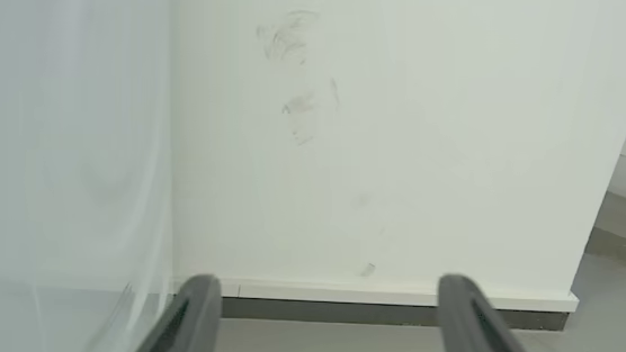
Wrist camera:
How far is pixel (137, 225) located from pixel (234, 242)?
A: 80.7 cm B: 174.3 cm C: 37.4 cm
C
distance camera pixel (196, 159)
A: 51.2 cm B: 86.3 cm C: 145.7 cm
B
I'd like to know which is nearer the camera: pixel (137, 225) or pixel (393, 204).
A: pixel (137, 225) B: pixel (393, 204)
A
How far is pixel (181, 37) from where the picture was taken?
A: 41.9 cm B: 80.5 cm
B
What's the distance to pixel (234, 242) from the camera position?
A: 43.4 cm B: 191.2 cm C: 91.1 cm
C
